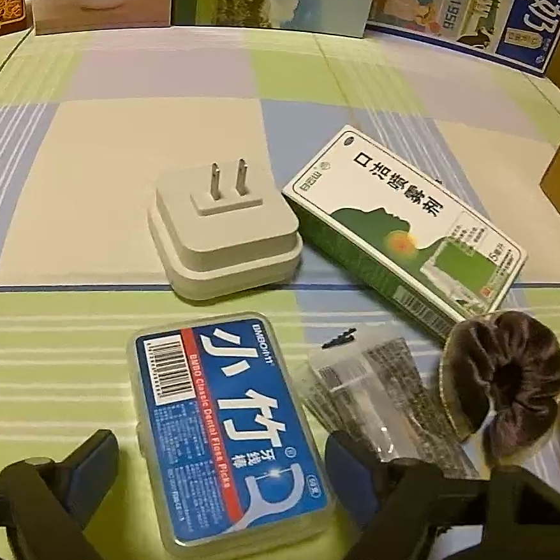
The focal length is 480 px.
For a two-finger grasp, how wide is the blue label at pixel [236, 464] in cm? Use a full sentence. The real width of the blue label at pixel [236, 464] is roughly 4.5 cm.
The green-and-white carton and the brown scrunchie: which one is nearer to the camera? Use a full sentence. Looking at the green-and-white carton and the brown scrunchie, the camera sits closer to the brown scrunchie.
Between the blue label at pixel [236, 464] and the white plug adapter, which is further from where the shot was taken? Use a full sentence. For the white plug adapter versus the blue label at pixel [236, 464], the deeper object is the white plug adapter.
